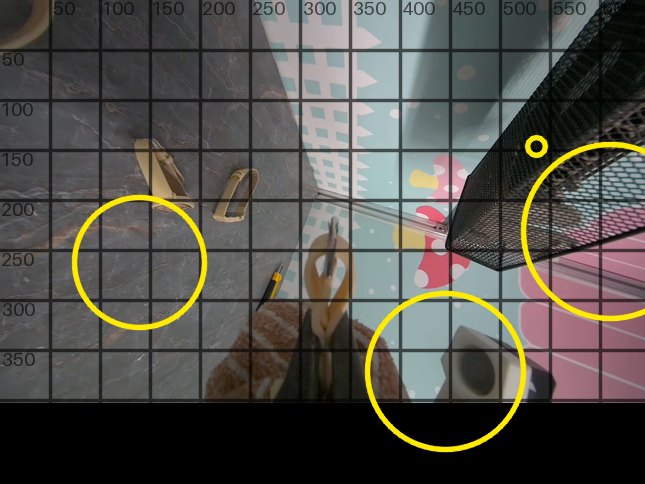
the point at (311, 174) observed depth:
64.1 cm
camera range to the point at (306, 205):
66.8 cm
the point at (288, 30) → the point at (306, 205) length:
41.8 cm
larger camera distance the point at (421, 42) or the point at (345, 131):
the point at (345, 131)
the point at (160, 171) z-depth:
19.6 cm
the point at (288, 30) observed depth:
34.1 cm
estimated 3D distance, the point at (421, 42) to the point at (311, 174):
40.4 cm
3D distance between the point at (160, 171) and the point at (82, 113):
5.8 cm
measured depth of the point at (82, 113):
15.9 cm
